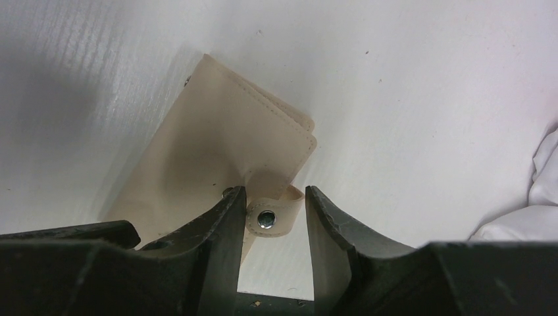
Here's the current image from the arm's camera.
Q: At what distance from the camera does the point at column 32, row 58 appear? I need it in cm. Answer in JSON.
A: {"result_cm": 12.0}
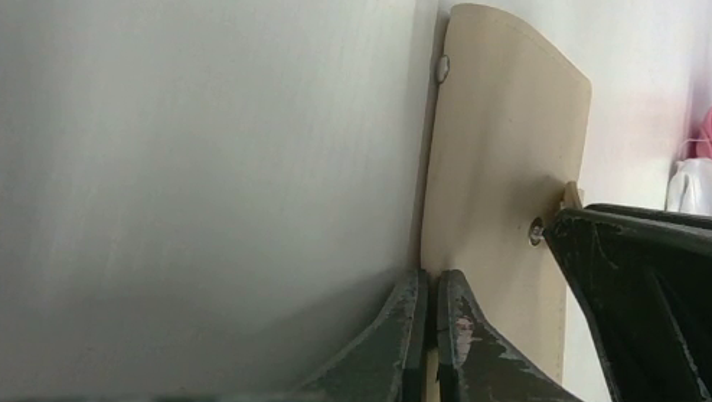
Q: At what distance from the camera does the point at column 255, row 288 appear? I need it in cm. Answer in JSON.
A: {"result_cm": 11.1}
